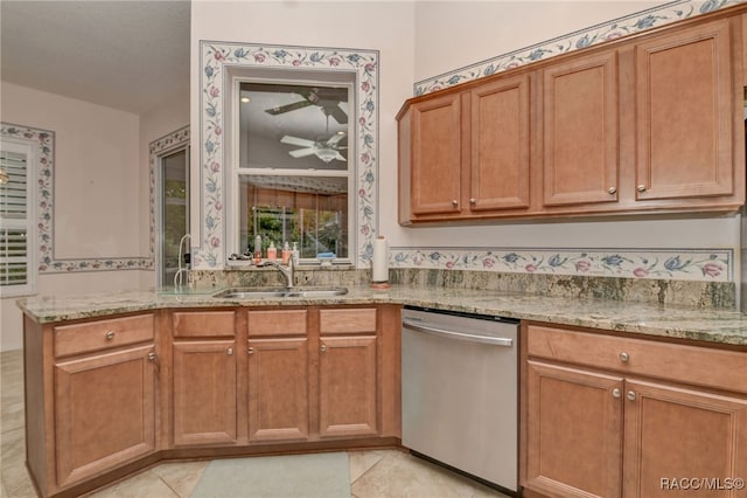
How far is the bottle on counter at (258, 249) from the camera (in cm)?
255.5
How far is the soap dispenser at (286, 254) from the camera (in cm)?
248.2
